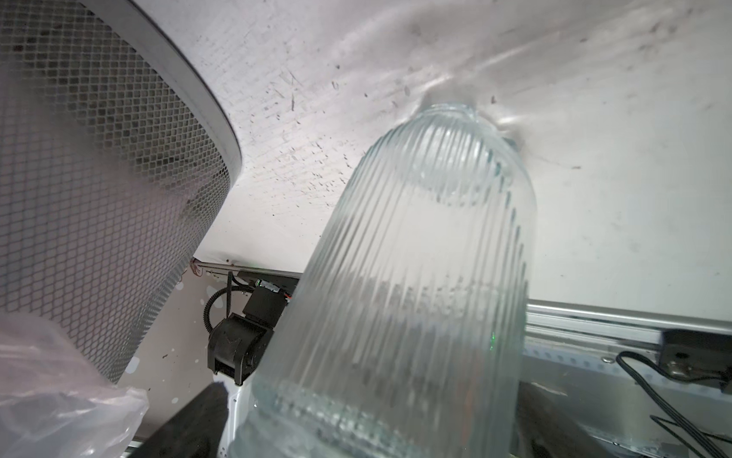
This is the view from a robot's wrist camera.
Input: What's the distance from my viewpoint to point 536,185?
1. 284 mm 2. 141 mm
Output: 2
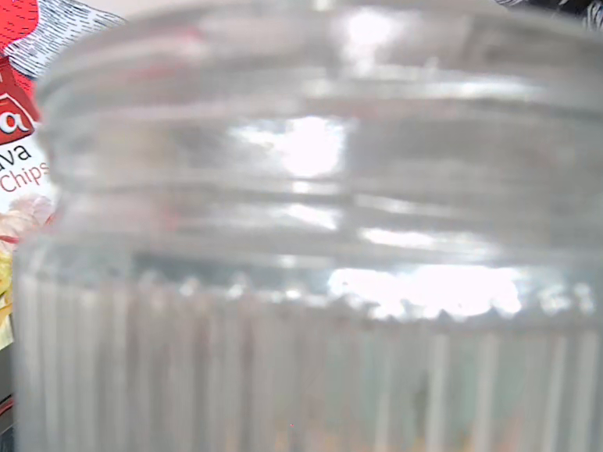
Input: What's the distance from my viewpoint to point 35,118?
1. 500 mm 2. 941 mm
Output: 1
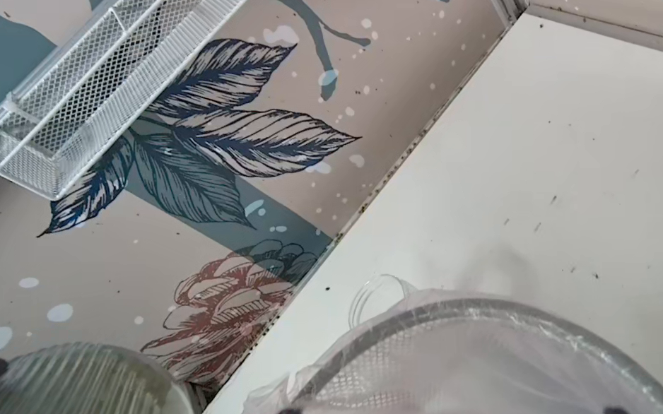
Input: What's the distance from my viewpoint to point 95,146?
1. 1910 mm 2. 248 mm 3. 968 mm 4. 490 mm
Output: 4
